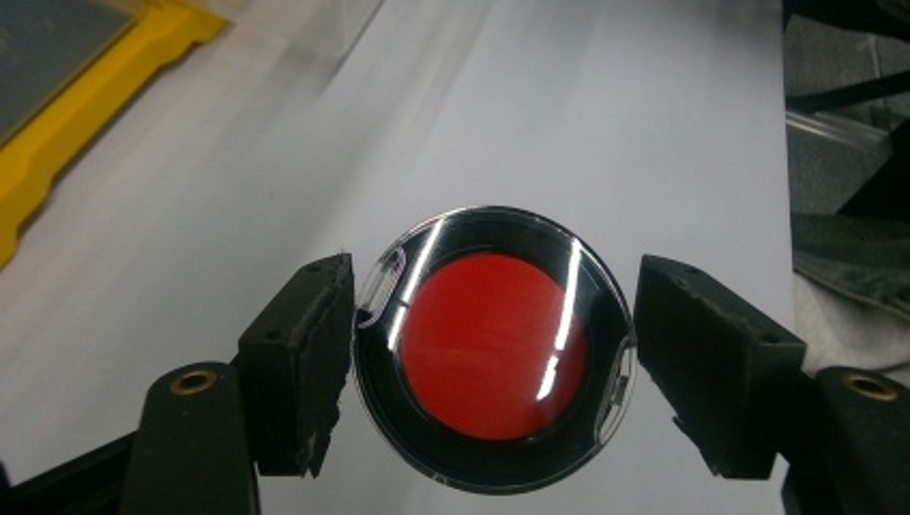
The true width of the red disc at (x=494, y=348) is 33 millimetres.
